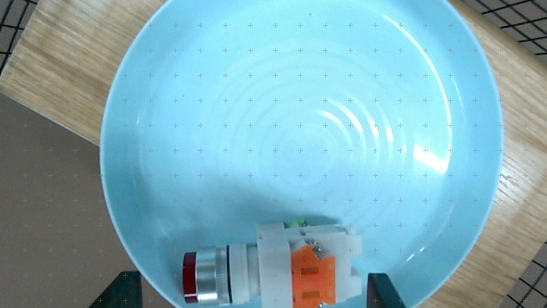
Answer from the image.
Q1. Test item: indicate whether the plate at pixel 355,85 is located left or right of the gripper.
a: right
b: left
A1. a

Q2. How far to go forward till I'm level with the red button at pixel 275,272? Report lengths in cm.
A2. 0.5 centimetres.

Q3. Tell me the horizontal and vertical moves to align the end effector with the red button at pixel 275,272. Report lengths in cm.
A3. Right 0.9 centimetres / up 0.8 centimetres.

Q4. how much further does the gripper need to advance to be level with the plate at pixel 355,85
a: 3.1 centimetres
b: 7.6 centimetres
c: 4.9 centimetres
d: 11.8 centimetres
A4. a

